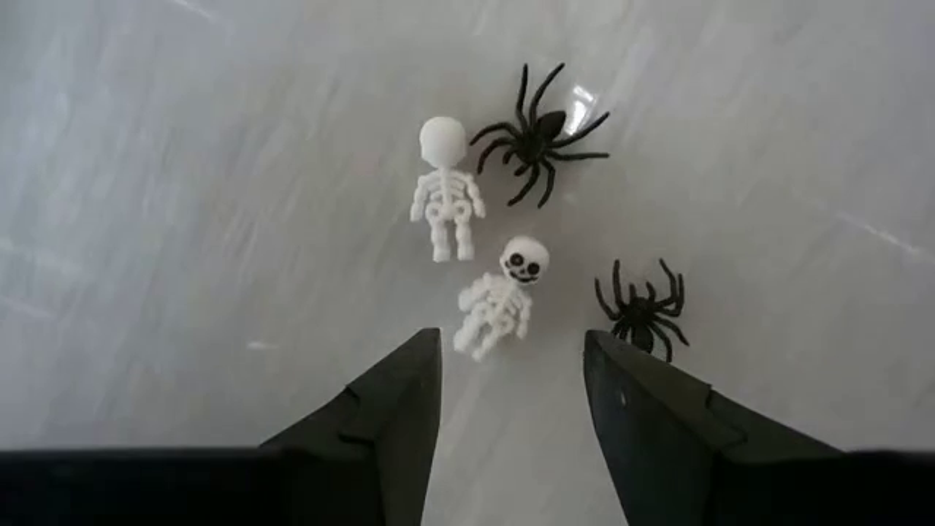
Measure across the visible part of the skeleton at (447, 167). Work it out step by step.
True span ≈ 3.4 cm
Endpoints: (447, 117), (447, 259)
Span in pixels = 259 − 117 = 142 px
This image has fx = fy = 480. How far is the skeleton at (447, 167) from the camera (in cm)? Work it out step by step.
Distance from the camera = focal length × true span ÷ span in pixels = 480 × 3.4 ÷ 142 = 11.5 cm
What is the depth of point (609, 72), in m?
0.118
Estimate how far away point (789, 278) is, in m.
0.131
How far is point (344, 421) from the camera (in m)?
0.064
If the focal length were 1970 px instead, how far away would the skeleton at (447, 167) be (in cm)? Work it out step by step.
Distance from the camera = focal length × true span ÷ span in pixels = 1970 × 3.4 ÷ 142 = 47.2 cm
